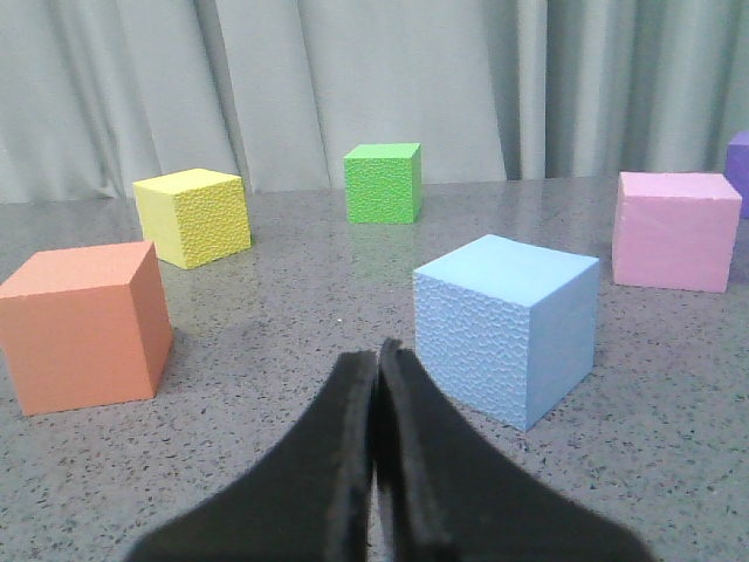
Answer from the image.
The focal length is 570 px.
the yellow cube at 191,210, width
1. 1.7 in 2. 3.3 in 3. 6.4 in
2.
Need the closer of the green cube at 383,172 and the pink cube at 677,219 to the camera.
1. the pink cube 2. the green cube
1.
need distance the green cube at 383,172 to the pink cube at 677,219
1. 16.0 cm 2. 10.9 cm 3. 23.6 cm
3.
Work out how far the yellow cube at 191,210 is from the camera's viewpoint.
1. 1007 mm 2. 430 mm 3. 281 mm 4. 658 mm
2.
